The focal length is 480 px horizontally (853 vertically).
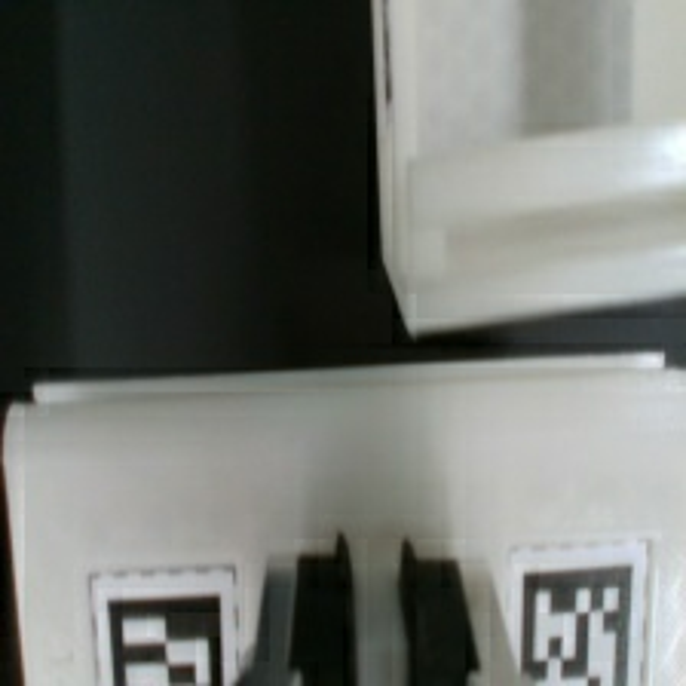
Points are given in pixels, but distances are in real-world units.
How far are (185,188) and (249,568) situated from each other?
0.210 feet

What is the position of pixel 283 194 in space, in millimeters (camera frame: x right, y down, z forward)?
(-17, -21, 124)

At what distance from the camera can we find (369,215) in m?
0.124

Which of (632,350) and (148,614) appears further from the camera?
(632,350)

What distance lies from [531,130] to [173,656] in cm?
10.3

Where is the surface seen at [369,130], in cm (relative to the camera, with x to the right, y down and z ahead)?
(0.5, -3.0, 12.2)

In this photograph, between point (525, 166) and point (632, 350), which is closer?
point (525, 166)

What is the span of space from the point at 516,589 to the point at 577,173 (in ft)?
0.135

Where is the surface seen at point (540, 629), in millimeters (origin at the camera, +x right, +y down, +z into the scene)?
(34, 29, 86)

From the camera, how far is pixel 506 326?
12.7 centimetres

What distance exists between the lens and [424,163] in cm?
7.2

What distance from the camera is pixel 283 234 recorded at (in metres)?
0.125

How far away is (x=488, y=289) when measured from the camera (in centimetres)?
7.0

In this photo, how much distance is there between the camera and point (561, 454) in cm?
8.4

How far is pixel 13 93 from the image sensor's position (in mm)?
121

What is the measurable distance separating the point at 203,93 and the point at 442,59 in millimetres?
59

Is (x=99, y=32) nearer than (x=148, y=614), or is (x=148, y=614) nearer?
(x=148, y=614)

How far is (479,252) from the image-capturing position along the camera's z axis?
0.073 meters

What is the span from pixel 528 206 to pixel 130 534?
2.83 inches

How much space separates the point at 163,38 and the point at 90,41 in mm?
18

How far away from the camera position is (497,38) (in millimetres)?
117
